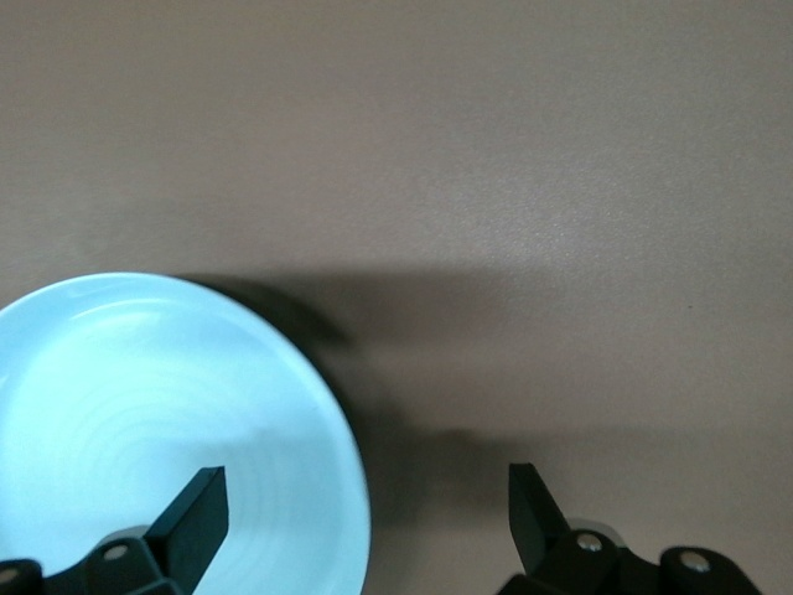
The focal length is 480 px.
[request] Vertically, in the gripper's view, how far is the plate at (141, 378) from the jaws' center line? Answer in a sentence.
[reply] Aligning the fingers with the plate, as seen in the wrist camera, takes a vertical move of 0.023 meters up.
[request] How far should the hand move laterally to line up with the plate? Answer in a sentence.
[reply] In the left-right direction, the plate is displaced from the claw by 0.095 meters to the left.
[request] What distance along the pointing axis separates the jaws from the plate? Answer in a sentence.
[reply] Depth-wise, along the approach, the plate lies in front of the fingers by 0.035 meters.
